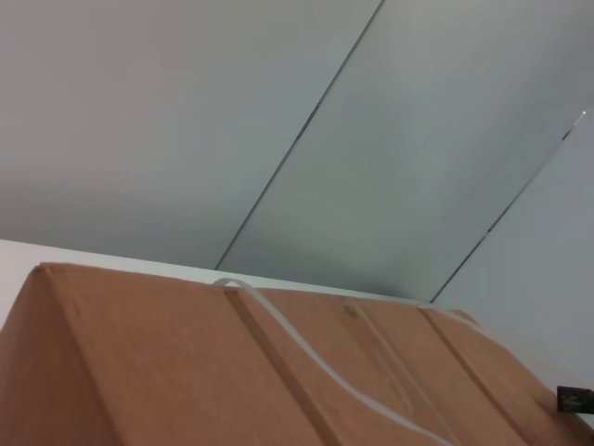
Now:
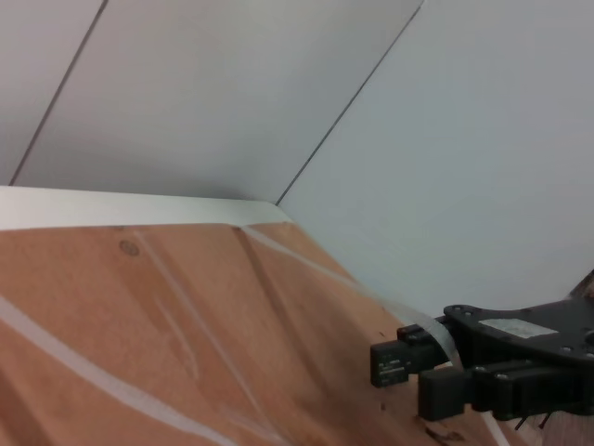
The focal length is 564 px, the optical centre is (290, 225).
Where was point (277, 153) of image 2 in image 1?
[434, 255]
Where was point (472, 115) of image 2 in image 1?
out of view
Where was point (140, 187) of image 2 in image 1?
[312, 278]
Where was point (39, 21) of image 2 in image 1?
[258, 143]
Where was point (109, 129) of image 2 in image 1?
[295, 228]
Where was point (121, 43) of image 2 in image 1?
[313, 159]
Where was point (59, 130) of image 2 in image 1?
[258, 227]
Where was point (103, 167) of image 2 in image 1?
[285, 259]
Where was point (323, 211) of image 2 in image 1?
[477, 313]
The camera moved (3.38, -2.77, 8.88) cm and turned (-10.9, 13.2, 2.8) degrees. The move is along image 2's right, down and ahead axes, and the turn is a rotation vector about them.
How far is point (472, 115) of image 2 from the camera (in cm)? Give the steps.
In image 1: out of view, so can't triangulate
Depth by eye ≈ 75.5 cm
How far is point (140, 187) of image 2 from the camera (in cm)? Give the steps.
In image 1: (312, 278)
Lens distortion: small
Without the rotation = (312, 278) rotated by (10.9, -13.2, -2.8) degrees = (180, 172)
Shift in x = 180 - 140 = 40 px
Pixels from centre = 180 - 290 = -110 px
Depth = (focal length * move right - pixels from centre * move ahead) / shift = (564 * 3.38 - (-110) * 8.88) / 40 = (1906.32 - (-976.8)) / 40 = 2883.12 / 40 = 72.1 cm
